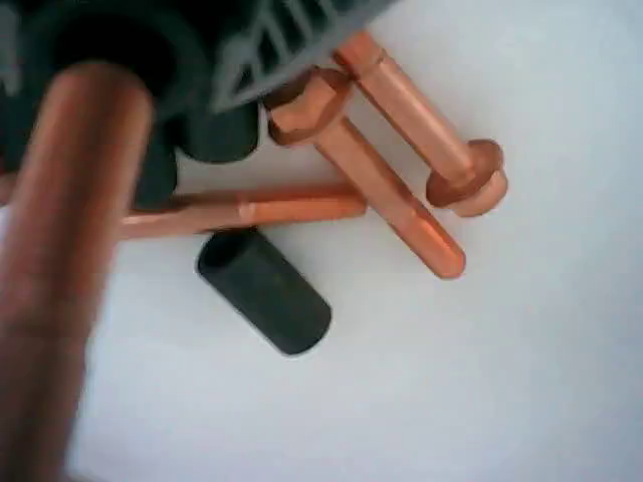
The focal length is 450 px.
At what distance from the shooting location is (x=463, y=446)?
17.1 centimetres

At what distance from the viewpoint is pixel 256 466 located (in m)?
0.166

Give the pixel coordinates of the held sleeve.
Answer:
(96, 50)

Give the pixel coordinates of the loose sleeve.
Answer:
(264, 291)
